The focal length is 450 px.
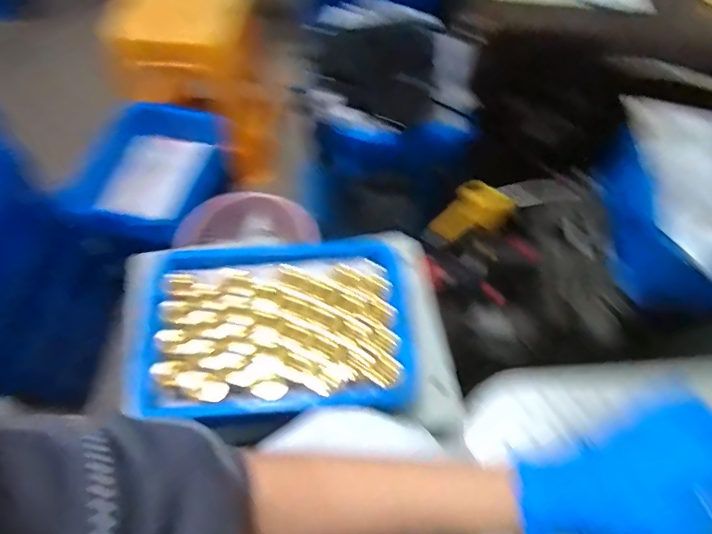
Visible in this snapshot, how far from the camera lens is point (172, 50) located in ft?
3.94

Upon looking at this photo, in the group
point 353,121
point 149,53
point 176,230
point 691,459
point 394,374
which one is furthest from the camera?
point 149,53

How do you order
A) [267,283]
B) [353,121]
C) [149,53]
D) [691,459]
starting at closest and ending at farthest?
[691,459], [267,283], [353,121], [149,53]

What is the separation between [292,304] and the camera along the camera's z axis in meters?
0.64

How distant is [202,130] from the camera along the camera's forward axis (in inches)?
49.92

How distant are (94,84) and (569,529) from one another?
1445 mm

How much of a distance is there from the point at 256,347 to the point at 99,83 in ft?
3.43

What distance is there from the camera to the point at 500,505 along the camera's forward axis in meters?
0.33

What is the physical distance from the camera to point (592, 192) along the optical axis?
738 mm

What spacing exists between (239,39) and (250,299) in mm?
960

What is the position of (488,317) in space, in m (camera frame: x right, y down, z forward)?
(0.282, 0.108, 0.951)

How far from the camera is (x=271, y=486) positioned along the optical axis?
1.109 ft

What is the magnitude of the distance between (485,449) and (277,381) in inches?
11.75

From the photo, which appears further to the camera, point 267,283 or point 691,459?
point 267,283

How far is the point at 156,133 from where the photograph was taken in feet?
3.95

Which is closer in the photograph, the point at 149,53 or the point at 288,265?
the point at 288,265

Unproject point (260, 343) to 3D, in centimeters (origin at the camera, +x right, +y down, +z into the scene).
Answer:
(-12.6, 10.2, 61.1)

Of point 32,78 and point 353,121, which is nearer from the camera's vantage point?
point 353,121

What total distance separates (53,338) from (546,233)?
2.982 ft

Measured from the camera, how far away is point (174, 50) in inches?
47.23

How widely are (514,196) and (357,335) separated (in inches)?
13.14

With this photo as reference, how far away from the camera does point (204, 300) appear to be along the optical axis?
63.9 centimetres

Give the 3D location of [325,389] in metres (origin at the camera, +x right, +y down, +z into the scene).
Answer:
(-0.038, 0.158, 0.589)
